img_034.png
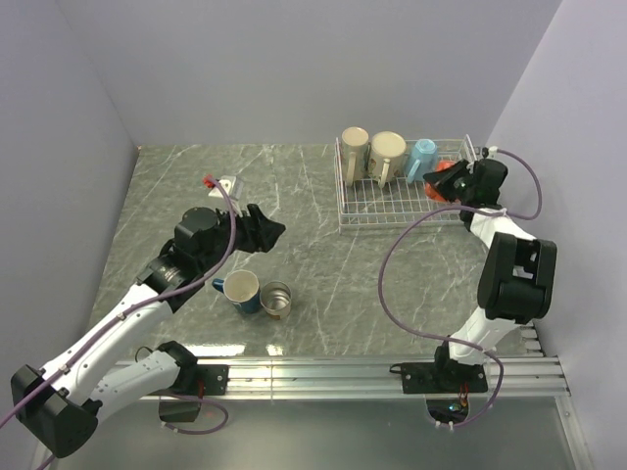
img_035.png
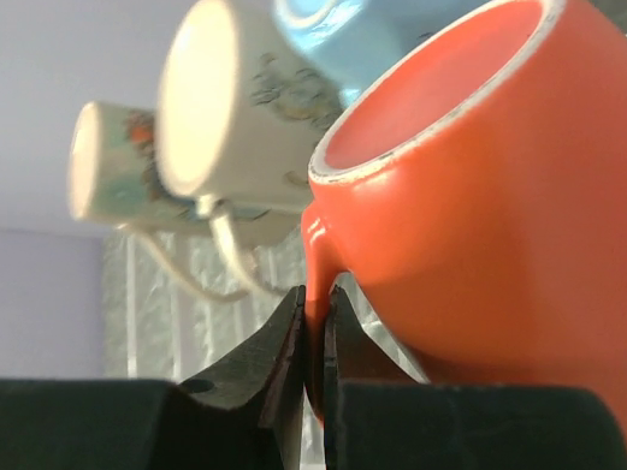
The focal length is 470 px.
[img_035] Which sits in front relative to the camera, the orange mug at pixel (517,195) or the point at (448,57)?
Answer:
The orange mug at pixel (517,195) is in front.
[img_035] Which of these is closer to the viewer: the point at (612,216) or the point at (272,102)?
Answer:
Looks like the point at (612,216).
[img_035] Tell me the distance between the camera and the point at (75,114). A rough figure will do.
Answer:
Looks like 0.54 m.
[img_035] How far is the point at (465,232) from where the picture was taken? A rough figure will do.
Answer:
0.08 m, roughly.
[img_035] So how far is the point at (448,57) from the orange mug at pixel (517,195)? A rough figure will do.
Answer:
I'd say 0.05 m.
